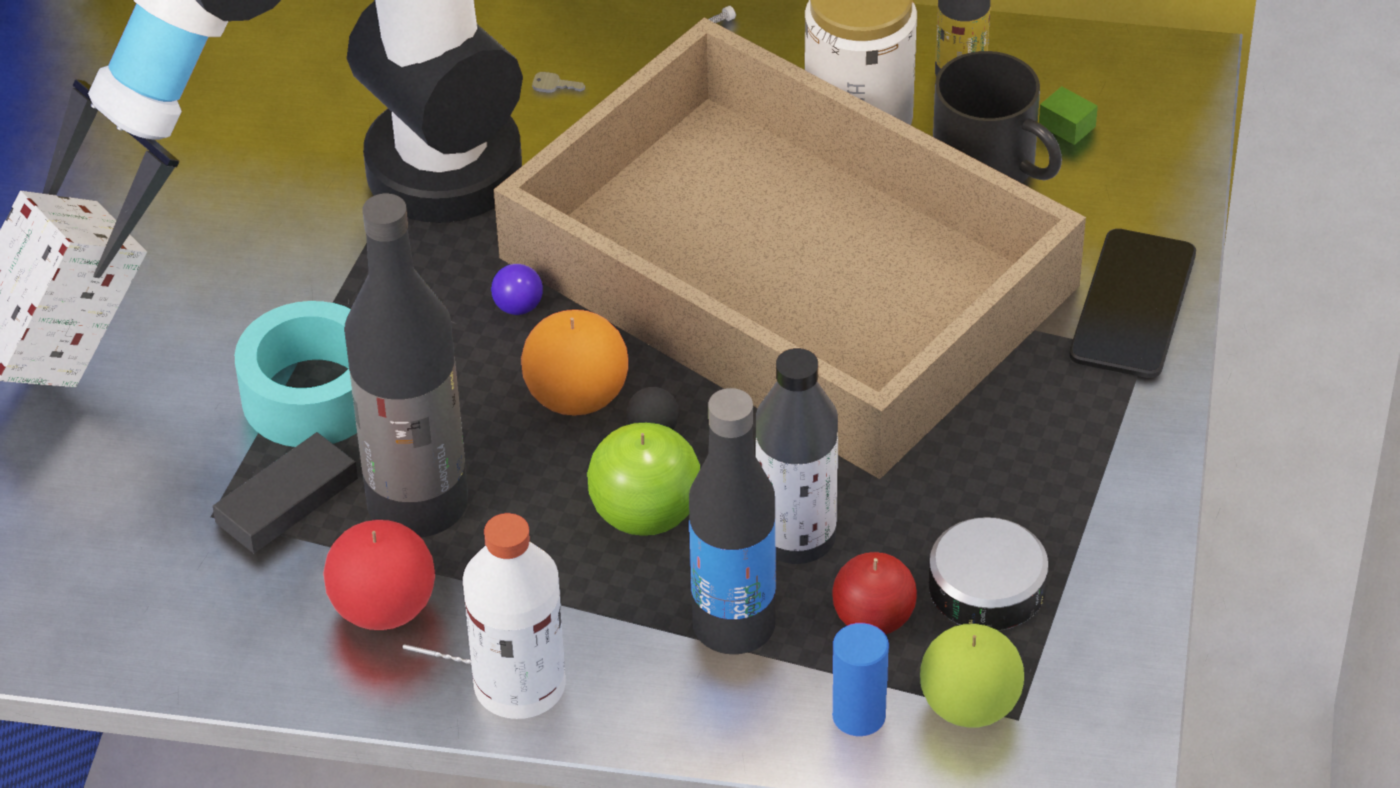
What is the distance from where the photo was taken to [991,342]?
8.782ft

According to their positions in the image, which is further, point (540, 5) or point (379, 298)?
point (540, 5)

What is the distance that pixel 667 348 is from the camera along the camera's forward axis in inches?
106.84

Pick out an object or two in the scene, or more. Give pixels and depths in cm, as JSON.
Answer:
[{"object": "ball", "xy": [653, 408], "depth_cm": 263.2}]

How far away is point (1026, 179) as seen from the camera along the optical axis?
2849 mm

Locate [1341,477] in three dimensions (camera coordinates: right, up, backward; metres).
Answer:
(0.698, -0.091, -3.820)

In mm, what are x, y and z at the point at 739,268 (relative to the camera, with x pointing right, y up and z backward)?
(31, 99, -2780)

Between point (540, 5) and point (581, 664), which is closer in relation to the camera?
point (581, 664)

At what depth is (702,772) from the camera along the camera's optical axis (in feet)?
8.023

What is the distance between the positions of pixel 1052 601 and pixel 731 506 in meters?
0.281

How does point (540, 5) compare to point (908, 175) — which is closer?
point (908, 175)

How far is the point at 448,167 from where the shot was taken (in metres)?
2.813

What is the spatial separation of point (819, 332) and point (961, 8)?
32.0 cm

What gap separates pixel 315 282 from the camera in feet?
9.126

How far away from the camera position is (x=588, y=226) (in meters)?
2.815

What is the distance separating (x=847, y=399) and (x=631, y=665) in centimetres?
26.1

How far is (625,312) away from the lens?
272.3 cm

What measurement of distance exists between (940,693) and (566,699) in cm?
26.8
